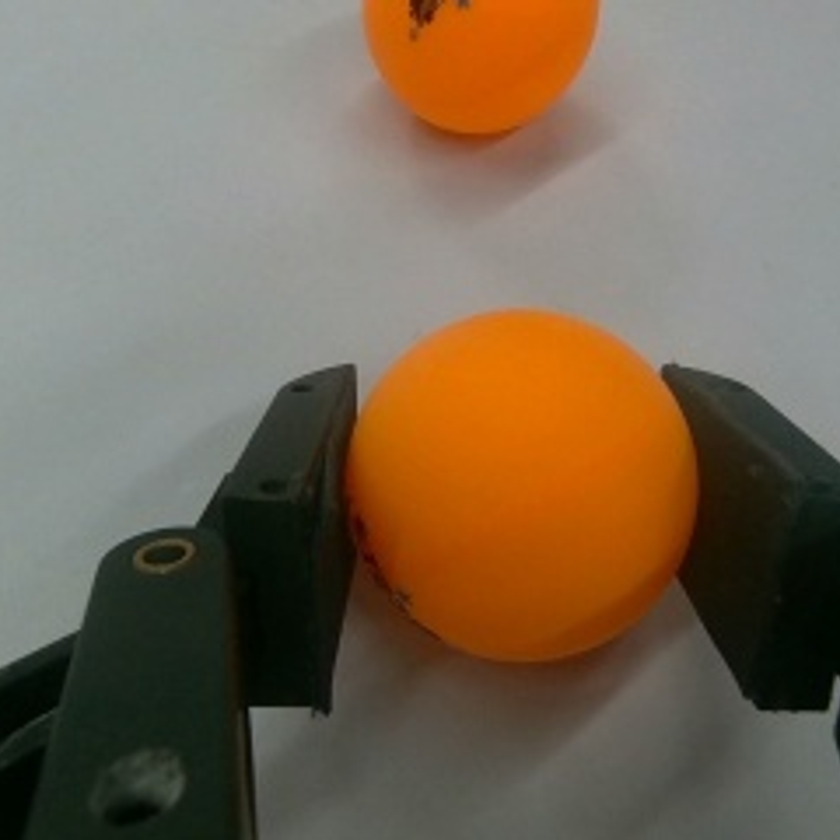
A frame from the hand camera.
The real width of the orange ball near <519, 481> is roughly 1.3 inches.
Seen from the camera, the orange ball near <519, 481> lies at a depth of 2.6 inches.
